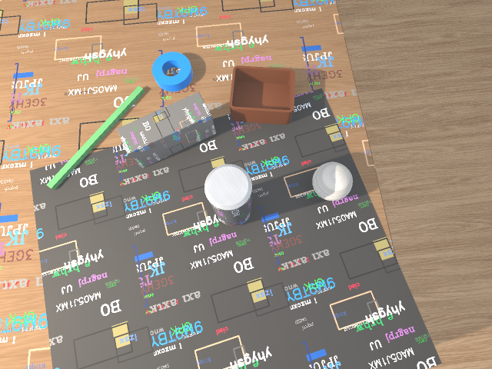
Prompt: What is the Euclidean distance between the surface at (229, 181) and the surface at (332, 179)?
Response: approx. 15.9 centimeters

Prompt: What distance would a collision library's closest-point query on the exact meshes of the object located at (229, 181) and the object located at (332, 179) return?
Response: approx. 9.4 centimeters

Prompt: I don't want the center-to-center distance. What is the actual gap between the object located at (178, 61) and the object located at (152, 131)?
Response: approx. 5.8 centimeters

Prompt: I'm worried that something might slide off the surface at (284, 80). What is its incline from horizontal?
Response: approx. 89 deg

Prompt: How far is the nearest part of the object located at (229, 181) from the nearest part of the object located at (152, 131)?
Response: approx. 10.0 centimeters

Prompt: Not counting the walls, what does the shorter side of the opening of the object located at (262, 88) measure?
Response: approx. 7.0 centimeters

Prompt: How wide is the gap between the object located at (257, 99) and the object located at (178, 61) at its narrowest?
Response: approx. 7.4 centimeters

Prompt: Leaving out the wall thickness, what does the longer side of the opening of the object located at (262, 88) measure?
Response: approx. 9.1 centimeters

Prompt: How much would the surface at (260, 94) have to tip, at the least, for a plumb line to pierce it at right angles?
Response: approx. 0 deg

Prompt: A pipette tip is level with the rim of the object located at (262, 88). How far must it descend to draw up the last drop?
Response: approx. 3.6 centimeters

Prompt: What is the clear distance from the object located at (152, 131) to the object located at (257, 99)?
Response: approx. 3.4 centimeters

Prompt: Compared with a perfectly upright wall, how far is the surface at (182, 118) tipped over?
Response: approx. 90 deg

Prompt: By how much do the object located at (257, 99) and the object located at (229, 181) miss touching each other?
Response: approx. 12.1 centimeters

